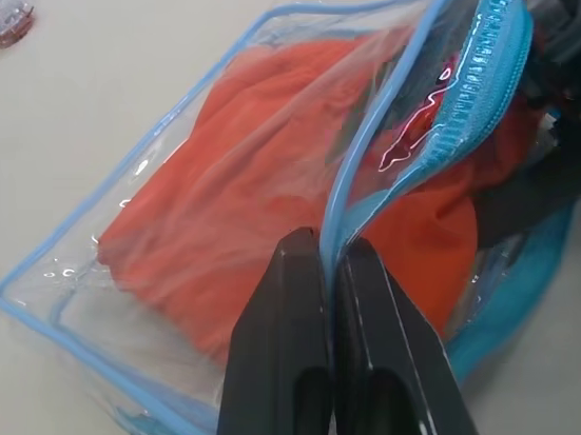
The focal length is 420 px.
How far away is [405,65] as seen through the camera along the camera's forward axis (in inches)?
4.33

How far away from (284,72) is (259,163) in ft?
0.175

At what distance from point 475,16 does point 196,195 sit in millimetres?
128

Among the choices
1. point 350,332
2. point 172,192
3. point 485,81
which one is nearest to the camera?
point 350,332

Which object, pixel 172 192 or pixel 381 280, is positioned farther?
pixel 172 192

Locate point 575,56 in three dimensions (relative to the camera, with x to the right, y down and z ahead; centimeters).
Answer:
(7.5, -4.3, 10.8)

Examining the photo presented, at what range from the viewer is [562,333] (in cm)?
15.0

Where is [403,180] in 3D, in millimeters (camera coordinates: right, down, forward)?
(25, -8, 93)

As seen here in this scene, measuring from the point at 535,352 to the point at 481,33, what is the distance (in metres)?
0.114

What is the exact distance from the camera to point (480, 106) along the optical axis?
3.83 inches

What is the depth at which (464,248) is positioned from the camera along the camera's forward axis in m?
0.138

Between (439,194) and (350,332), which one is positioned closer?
(350,332)

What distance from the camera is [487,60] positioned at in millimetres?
100

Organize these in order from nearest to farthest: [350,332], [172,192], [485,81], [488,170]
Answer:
[350,332], [485,81], [488,170], [172,192]

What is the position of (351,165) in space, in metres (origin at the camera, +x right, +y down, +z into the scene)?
(0.014, -0.012, 0.096)

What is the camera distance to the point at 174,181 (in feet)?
0.661

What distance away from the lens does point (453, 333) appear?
6.12 inches

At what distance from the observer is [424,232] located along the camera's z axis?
0.131 meters

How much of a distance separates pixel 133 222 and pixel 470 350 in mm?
157

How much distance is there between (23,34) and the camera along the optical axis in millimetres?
511

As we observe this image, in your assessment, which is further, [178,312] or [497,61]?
[178,312]
